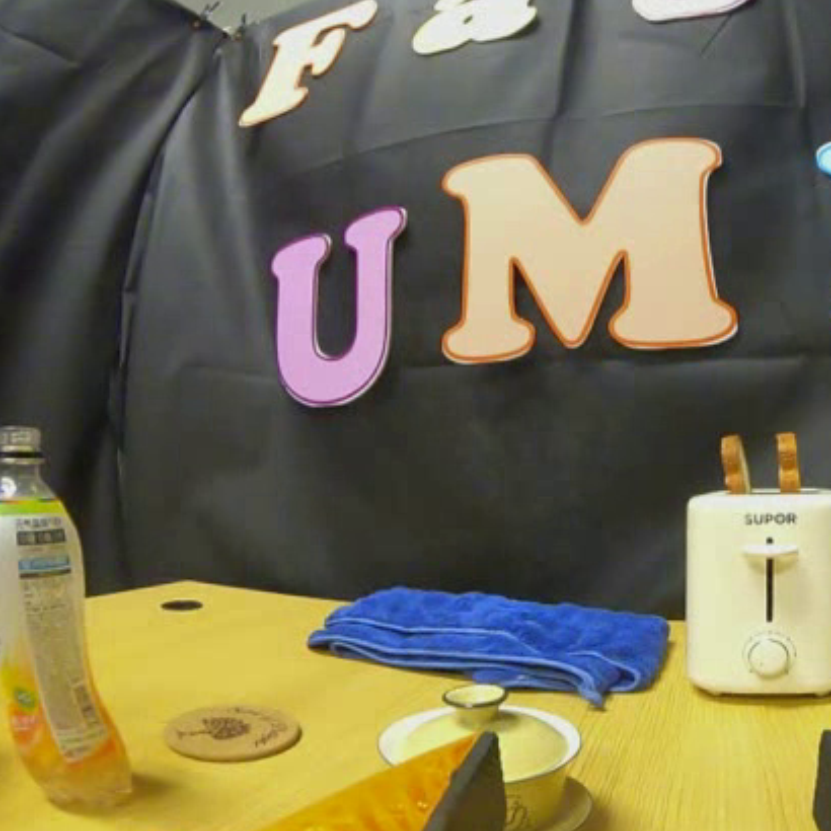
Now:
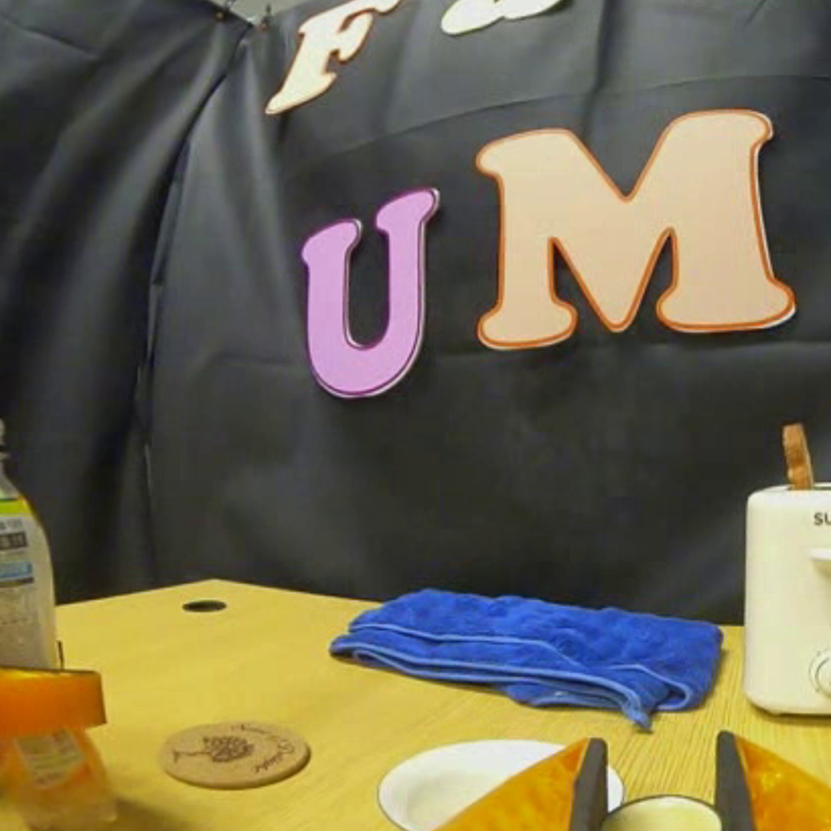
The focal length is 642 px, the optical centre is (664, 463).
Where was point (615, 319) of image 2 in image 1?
[570, 335]
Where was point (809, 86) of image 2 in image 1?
[760, 113]
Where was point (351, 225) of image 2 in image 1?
[321, 240]
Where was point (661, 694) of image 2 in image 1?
[613, 677]
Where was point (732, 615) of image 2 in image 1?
[677, 609]
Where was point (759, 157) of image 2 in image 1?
[708, 183]
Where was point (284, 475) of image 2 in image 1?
[253, 481]
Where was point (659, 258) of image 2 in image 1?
[613, 278]
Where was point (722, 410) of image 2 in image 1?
[668, 422]
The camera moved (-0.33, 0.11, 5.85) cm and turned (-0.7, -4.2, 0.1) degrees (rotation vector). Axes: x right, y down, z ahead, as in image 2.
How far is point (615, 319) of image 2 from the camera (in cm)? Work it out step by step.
In image 1: (570, 335)
Lens distortion: too large to triangulate
Estimated depth ≈ 77.1 cm
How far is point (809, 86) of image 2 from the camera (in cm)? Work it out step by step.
In image 1: (760, 113)
Lens distortion: too large to triangulate
Estimated depth ≈ 70.4 cm
